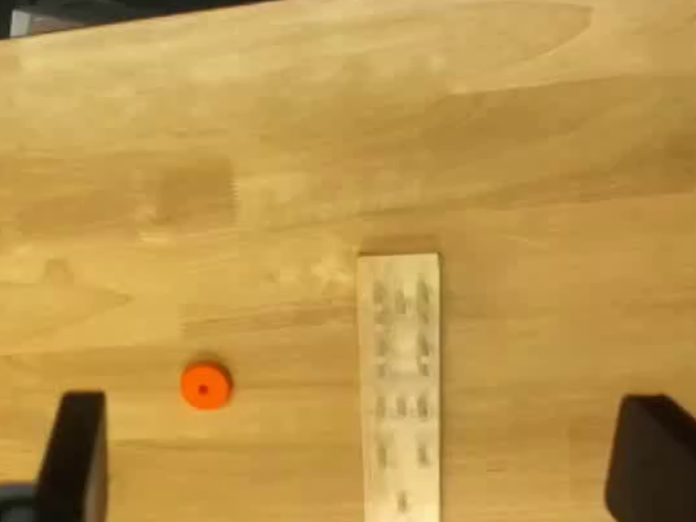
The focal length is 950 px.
> By how much does the camera's distance to pixel 296,465 exceed its distance to pixel 169,23? [m]
0.093 meters
> What is the true 3D distance from pixel 274,328 to pixel 296,465? [m]
0.111 meters
> Please tell me the depth of pixel 601,375 as seen from the camera. [m]
0.677 meters
> Tell me if pixel 448,447 is nearer to the camera than 1.6 meters. Reply YES or NO.
YES
> Could you work out the distance between pixel 601,375 and pixel 169,23? [m]
0.371 meters
> please estimate depth for pixel 124,147
[m]
0.636 meters
> So how far away from us is pixel 568,230 in this picture? [m]
0.647 meters
> What distance is pixel 274,328 from the camera at? [m]
0.672 meters
